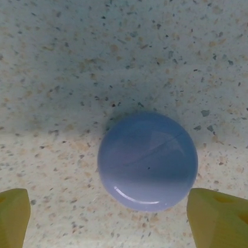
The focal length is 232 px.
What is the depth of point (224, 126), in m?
0.124
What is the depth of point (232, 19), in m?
0.120
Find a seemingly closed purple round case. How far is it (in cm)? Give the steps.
Pixel: (148, 160)
Opposite edges: (113, 127), (183, 197)
Span in pixels = √((183 − 113)² + (197 − 127)²) = 99 px
True span ≈ 4.8 cm
Distance = focal length × true span / span in pixels = 232 × 4.8 / 99 = 11.2 cm
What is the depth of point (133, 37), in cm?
12.5
